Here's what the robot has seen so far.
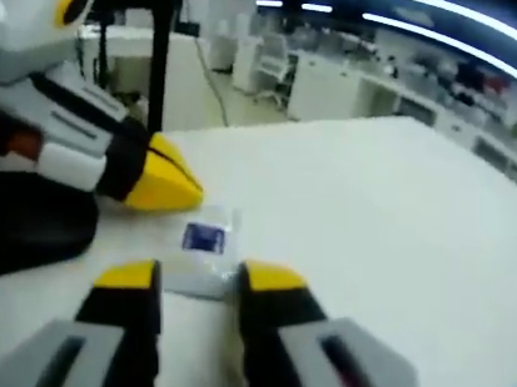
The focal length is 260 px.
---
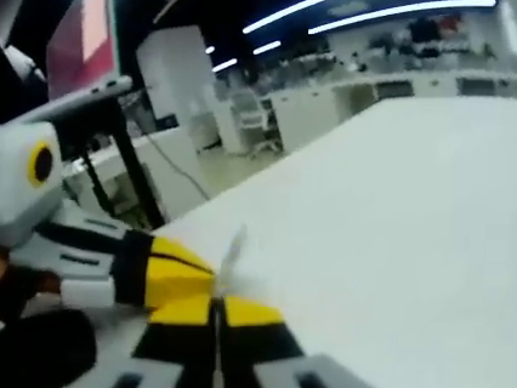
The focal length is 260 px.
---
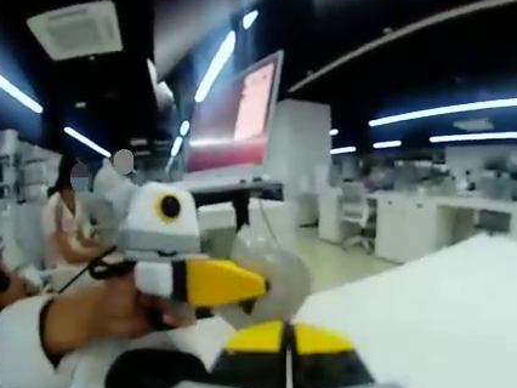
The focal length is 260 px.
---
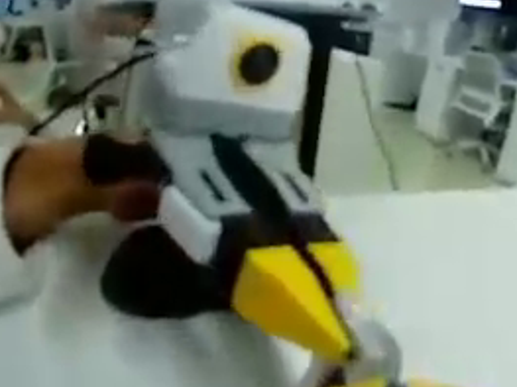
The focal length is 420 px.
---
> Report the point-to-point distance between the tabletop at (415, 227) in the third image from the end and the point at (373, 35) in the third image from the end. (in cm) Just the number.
535.0
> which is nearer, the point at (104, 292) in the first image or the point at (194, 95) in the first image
point at (104, 292) in the first image
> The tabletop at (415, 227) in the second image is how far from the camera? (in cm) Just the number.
17.1
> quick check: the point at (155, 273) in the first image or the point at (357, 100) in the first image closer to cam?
point at (155, 273) in the first image
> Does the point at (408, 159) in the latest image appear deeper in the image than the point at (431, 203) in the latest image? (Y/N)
Y
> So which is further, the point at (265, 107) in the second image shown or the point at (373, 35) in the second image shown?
point at (373, 35) in the second image shown
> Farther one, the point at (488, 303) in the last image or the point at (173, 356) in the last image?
point at (488, 303) in the last image
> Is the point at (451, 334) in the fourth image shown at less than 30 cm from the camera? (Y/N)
Y
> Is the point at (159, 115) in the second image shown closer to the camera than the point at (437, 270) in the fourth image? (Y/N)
N
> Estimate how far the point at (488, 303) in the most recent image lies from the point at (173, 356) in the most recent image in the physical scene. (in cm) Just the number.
21.0
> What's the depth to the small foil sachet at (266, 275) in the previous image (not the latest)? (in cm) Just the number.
13.6
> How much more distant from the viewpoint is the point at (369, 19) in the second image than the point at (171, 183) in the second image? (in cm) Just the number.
199.0
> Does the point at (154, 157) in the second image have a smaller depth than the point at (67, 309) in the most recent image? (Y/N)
N
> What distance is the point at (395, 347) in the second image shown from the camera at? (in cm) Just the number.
9.4
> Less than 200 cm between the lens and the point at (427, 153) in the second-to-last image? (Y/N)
N
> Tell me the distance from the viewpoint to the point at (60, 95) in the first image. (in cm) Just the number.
11.0
